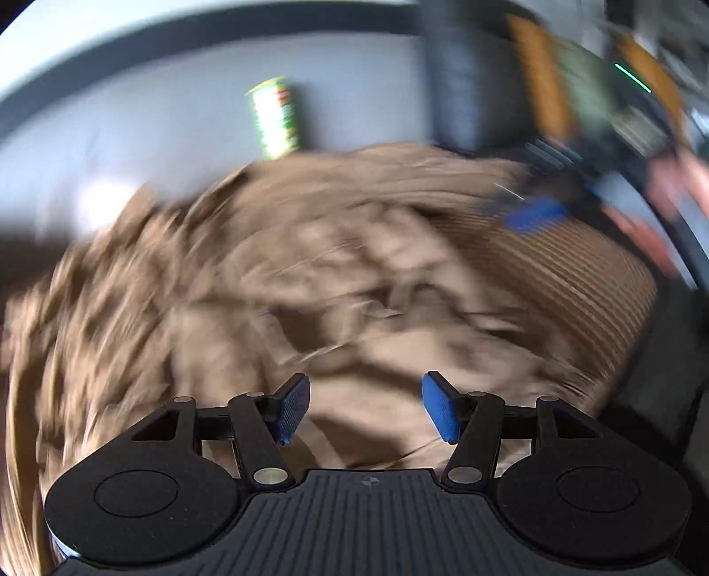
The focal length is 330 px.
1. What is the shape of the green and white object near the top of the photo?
Cylindrical
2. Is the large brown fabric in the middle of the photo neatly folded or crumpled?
Crumpled
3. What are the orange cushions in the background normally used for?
They are normally used to provide comfort and support when someone is sitting or reclining.
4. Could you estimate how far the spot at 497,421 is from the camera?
Roughly 7.8 cm from the viewpoint.
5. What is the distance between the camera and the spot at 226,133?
It's 62.0 cm away.
